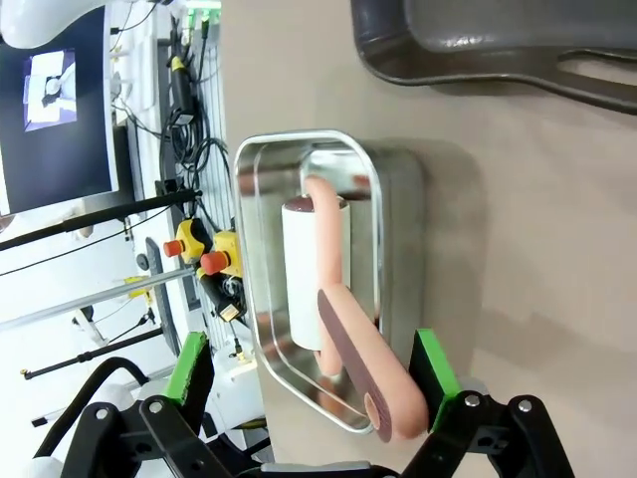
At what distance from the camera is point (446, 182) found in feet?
0.621

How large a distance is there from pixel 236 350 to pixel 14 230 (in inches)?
48.73

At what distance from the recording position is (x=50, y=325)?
1.494 meters

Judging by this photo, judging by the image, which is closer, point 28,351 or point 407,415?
point 407,415

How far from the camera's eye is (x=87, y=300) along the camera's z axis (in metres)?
0.778

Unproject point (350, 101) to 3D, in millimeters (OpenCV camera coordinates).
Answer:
(21, -95, 226)

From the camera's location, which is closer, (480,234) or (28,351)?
(480,234)

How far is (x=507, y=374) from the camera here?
0.601 feet

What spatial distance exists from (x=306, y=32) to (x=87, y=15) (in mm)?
856

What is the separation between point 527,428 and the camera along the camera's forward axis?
7.8cm

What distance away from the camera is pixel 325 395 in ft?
0.806

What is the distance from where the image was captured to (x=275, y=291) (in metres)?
0.282

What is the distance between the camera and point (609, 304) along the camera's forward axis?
132 millimetres

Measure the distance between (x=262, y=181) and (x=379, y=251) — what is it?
0.120 metres

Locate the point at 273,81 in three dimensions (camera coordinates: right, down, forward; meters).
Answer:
(-0.038, -0.137, 0.279)

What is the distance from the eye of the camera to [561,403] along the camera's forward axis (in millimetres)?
157

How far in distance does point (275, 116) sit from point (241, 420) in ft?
1.967

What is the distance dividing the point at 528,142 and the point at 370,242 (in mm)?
123

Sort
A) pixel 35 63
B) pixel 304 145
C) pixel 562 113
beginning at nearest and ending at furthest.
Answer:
1. pixel 562 113
2. pixel 304 145
3. pixel 35 63

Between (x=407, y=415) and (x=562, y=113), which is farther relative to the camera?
(x=562, y=113)

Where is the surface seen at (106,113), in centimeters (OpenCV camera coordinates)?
(-55.1, -34.1, 78.1)

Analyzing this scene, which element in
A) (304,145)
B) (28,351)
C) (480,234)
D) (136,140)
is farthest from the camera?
(28,351)

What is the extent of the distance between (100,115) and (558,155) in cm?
97.6
